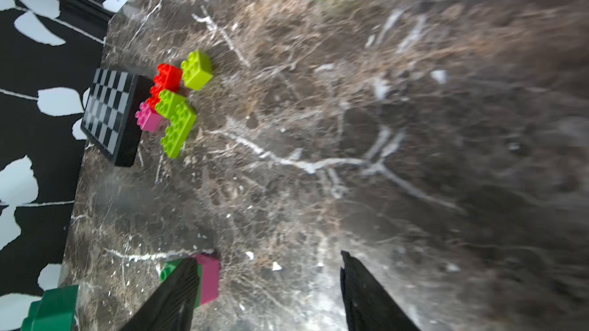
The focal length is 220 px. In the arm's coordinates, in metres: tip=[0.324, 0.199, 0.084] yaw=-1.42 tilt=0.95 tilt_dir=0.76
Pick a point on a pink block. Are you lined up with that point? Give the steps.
Pink block: at (209, 278)
Going straight down, the gripper lands at: (337, 244)
Gap right in the image ≈ -0.120 m
Gap up in the image ≈ -0.038 m
Image right, in the arm's axes = (cos(yaw), sin(yaw)) = (cos(-1.42), sin(-1.42)) = (0.150, -0.989)
Image up, in the arm's axes = (-sin(yaw), cos(yaw)) = (0.989, 0.150)
Move = gap right × image right + gap up × image up = -0.120 × (0.150, -0.989) + (-0.038) × (0.989, 0.150) = (-0.056, 0.113) m
Target = tip + move = (0.324, 0.199) + (-0.056, 0.113) = (0.268, 0.312) m
Length of the move = √((-0.056)² + 0.113²) = 0.126 m
Lined up (within 0.02 m)? 0.126 ≥ 0.02, so no
